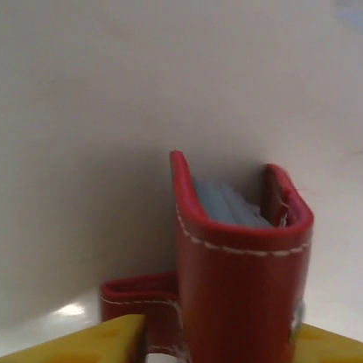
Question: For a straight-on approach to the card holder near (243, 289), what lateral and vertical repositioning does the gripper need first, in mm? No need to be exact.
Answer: Shift 6 mm to the right and 33 mm up.

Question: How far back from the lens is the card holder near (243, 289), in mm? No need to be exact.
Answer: It's roughly 60 mm from the lens.

